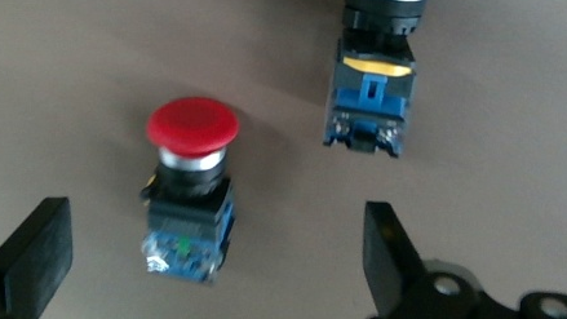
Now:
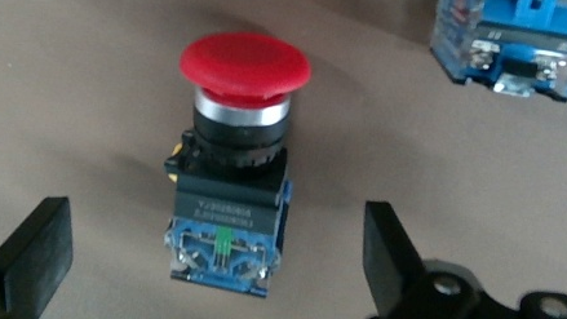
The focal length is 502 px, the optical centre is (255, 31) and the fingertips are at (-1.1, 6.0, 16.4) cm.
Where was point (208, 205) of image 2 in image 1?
[170, 221]
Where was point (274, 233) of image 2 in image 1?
[217, 240]
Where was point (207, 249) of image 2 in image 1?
[171, 252]
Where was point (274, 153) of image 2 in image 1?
[214, 186]
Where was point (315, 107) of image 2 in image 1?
[251, 147]
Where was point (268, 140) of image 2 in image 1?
[208, 178]
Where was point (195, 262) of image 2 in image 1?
[164, 261]
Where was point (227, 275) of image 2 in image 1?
[186, 270]
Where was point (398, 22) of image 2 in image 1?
[303, 90]
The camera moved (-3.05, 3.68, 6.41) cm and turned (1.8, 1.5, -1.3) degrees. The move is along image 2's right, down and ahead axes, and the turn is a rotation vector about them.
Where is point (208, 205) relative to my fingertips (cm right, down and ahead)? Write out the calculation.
In image 1: (170, 221)
Lens distortion: small
Without the rotation = (170, 221) rotated by (-1.8, -1.5, 1.3) degrees = (151, 238)
Disparity in x = 151 - 208 = -57 px
Pixels from centre = 151 - 255 = -104 px
Depth = (focal length * move right - pixels from centre * move ahead) / disparity = (502 * (-3.05) - (-104) * 6.41) / (-57) = (-1531.1 - (-666.64)) / (-57) = -864.46 / (-57) = 15.2 cm
Right of the camera = (x - centre x) * depth / focal length = (208 - 255) * 15.2 / 502 = -1.4 cm
Down from the camera = (y - centre y) * depth / focal length = (205 - 31) * 15.2 / 502 = 5.3 cm
From the fingertips = (right, down, depth) - fingertips = (-1.4, 5.3, 15.2) - (-1.1, 6.0, 16.4) = (-0.3, -0.7, -1.2) cm
Is that point where the fingertips would close? yes
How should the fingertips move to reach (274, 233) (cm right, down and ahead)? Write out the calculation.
In image 1: (217, 240)
Lens distortion: small
Without the rotation = (217, 240) rotated by (-1.8, -1.5, 1.3) degrees = (198, 258)
Disparity in x = 198 - 274 = -76 px
Pixels from centre = 198 - 255 = -57 px
Depth = (focal length * move right - pixels from centre * move ahead) / disparity = (502 * (-3.05) - (-57) * 6.41) / (-76) = (-1531.1 - (-365.37)) / (-76) = -1165.73 / (-76) = 15.3 cm
Right of the camera = (x - centre x) * depth / focal length = (274 - 255) * 15.3 / 502 = 0.6 cm
Down from the camera = (y - centre y) * depth / focal length = (233 - 31) * 15.3 / 502 = 6.2 cm
From the fingertips = (right, down, depth) - fingertips = (0.6, 6.2, 15.3) - (-1.1, 6.0, 16.4) = (1.7, 0.2, -1.1) cm
Is that point where the fingertips would close? yes
